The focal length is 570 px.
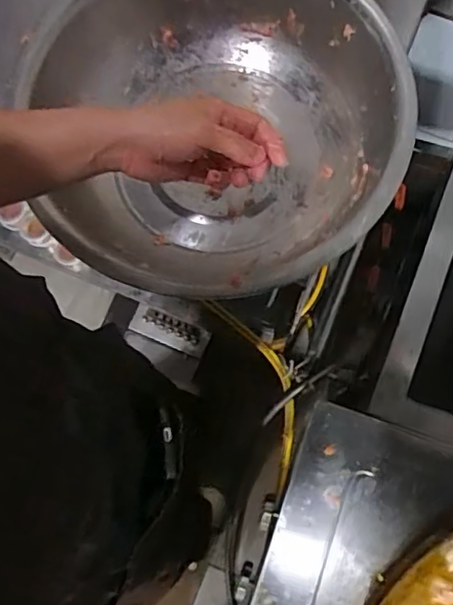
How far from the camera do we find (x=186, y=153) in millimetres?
431

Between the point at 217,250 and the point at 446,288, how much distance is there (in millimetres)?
534

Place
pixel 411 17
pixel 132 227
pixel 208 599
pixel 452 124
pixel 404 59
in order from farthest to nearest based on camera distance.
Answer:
pixel 208 599
pixel 452 124
pixel 411 17
pixel 132 227
pixel 404 59

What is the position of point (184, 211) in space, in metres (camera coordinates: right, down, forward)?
(-0.045, -0.100, 0.622)

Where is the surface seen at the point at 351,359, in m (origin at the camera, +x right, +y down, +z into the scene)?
(0.239, 0.108, 1.079)

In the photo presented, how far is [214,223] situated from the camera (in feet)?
2.033

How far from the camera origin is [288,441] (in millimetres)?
1001

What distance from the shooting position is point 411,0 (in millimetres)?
774

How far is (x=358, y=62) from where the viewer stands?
58.2 cm

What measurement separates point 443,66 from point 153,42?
0.542 m

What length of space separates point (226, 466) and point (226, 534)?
138mm

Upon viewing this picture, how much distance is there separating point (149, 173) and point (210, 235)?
0.173 m

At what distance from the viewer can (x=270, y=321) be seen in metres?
1.128

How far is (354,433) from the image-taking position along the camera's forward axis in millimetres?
652

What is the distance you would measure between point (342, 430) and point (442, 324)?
39.3cm

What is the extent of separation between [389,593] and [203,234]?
379 millimetres

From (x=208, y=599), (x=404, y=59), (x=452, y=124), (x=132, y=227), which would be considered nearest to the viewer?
(x=404, y=59)

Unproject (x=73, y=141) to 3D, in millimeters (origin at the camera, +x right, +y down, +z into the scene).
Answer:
(-112, -118, 423)

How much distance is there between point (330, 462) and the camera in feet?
2.118

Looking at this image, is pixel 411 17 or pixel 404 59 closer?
pixel 404 59

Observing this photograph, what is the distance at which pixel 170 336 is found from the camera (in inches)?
52.10

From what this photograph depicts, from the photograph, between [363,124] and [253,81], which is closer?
[363,124]

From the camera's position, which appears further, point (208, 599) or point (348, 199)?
point (208, 599)
